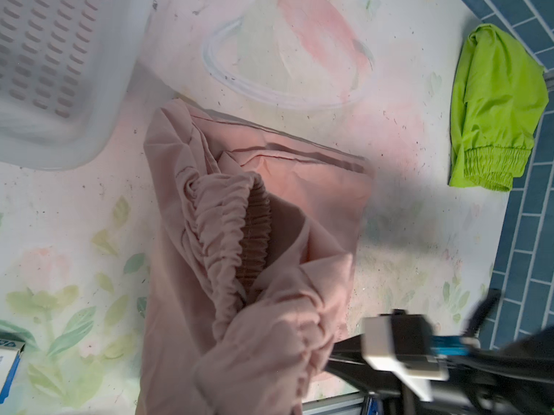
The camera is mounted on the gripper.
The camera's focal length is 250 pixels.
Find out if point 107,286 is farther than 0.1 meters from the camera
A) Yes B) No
A
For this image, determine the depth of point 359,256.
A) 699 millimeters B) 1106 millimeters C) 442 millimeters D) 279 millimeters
C
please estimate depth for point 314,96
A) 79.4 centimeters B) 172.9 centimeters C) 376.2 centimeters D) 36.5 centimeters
D
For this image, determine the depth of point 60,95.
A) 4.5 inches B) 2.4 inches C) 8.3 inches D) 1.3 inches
C
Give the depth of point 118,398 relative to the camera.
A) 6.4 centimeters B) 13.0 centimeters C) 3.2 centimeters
A
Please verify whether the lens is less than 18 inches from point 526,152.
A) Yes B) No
B
